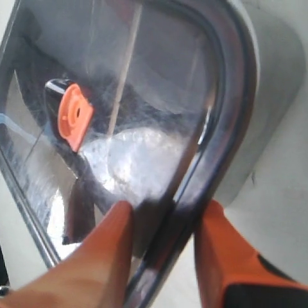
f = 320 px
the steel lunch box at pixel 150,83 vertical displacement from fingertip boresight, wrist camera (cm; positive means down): -5
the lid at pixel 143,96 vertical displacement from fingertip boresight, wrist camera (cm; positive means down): -4
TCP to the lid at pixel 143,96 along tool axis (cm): 3
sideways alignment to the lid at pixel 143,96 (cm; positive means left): 1
